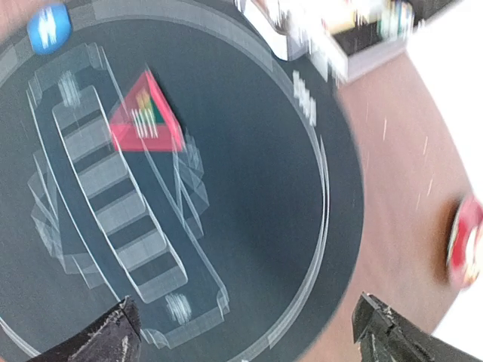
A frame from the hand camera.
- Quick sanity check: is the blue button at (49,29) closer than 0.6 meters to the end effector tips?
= yes
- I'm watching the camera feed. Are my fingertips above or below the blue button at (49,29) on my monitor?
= below
